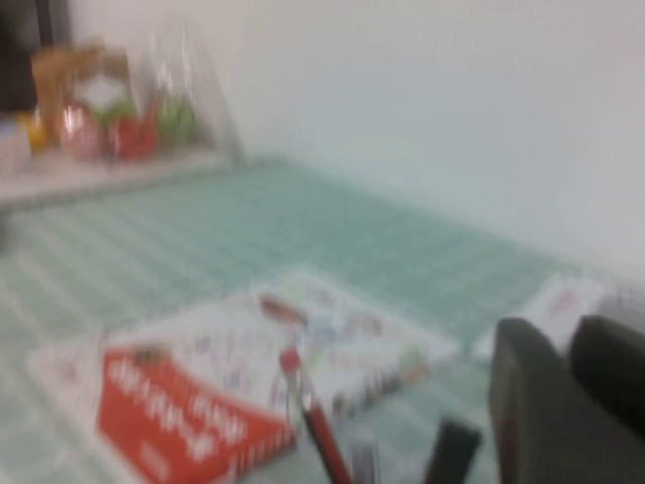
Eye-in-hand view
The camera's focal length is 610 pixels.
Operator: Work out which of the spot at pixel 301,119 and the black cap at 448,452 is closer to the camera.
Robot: The black cap at 448,452
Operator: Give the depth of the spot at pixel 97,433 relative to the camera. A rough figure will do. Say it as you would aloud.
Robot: Sixteen inches
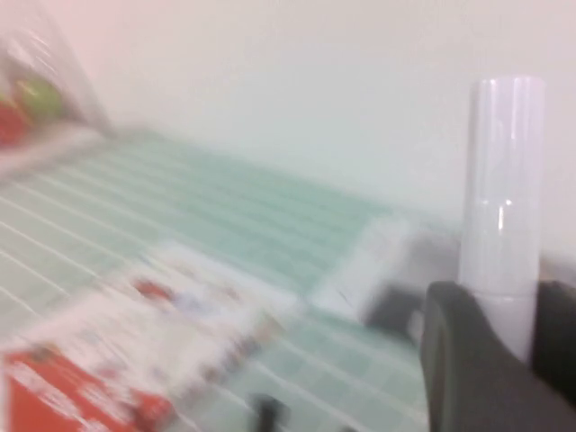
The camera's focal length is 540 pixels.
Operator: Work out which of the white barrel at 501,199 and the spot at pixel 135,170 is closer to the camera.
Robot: The white barrel at 501,199
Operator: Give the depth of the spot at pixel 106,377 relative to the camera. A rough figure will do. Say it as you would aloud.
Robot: Nineteen inches
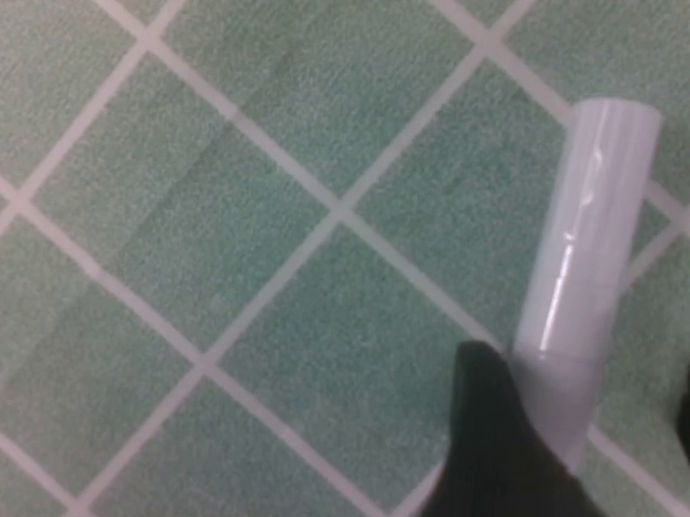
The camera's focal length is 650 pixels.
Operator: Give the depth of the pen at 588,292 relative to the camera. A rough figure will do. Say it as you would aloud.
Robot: Four inches
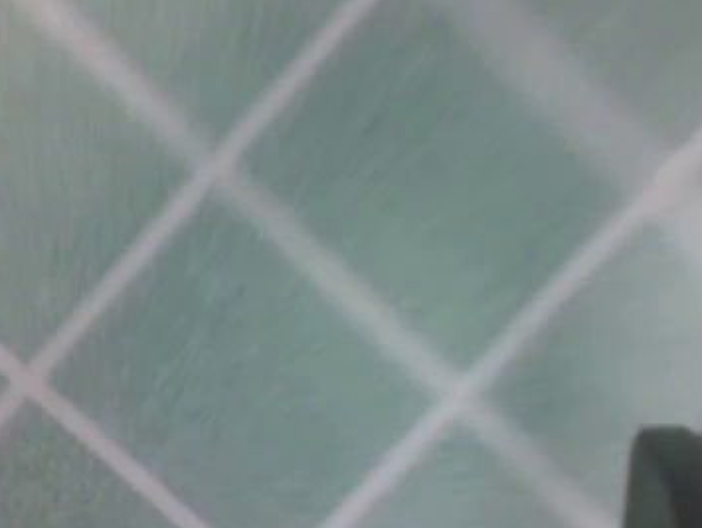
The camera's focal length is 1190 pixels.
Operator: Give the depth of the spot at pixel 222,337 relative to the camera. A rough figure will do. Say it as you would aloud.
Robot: Seven inches
